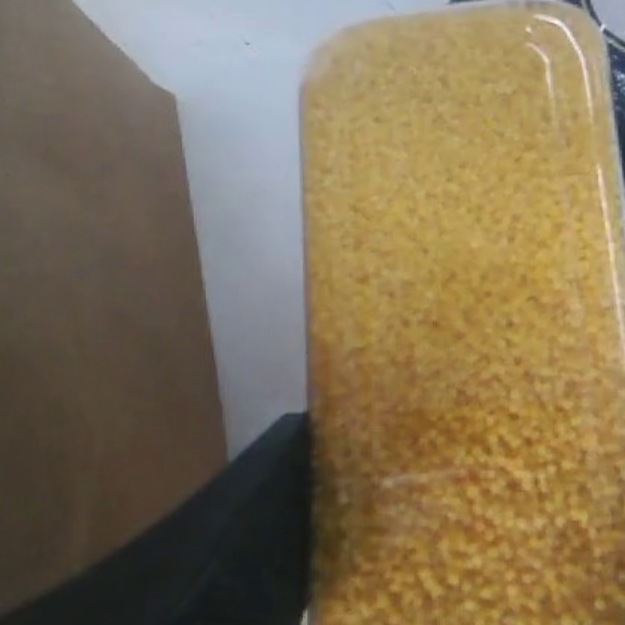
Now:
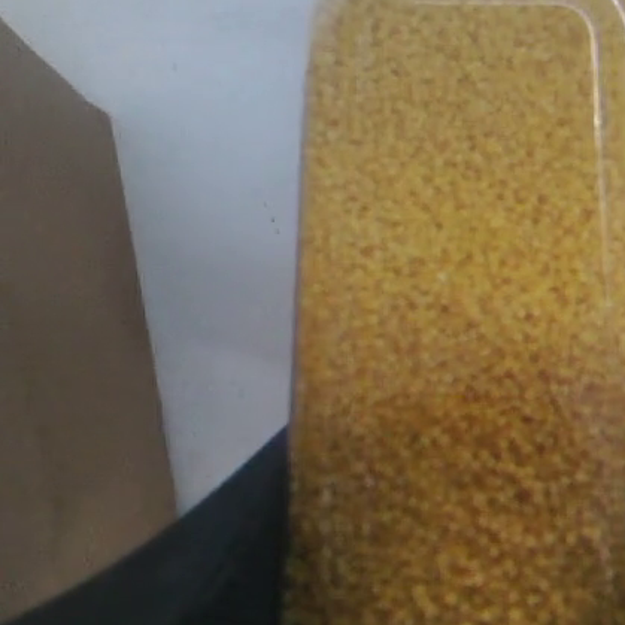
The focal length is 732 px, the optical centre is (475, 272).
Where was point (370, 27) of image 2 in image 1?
moved
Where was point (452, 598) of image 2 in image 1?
on the gripper
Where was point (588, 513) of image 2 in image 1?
moved
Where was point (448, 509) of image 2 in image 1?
moved
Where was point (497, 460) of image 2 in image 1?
moved
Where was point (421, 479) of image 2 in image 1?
moved
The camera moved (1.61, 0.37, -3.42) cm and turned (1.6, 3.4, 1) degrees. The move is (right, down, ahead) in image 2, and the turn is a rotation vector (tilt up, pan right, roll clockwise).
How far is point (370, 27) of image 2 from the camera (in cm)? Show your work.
Match in image 1: it moved, so can't triangulate
Estimated depth ≈ 10.5 cm
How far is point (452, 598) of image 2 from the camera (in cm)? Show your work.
Match in image 1: it moves with the camera, so can't triangulate
Estimated depth ≈ 6.9 cm
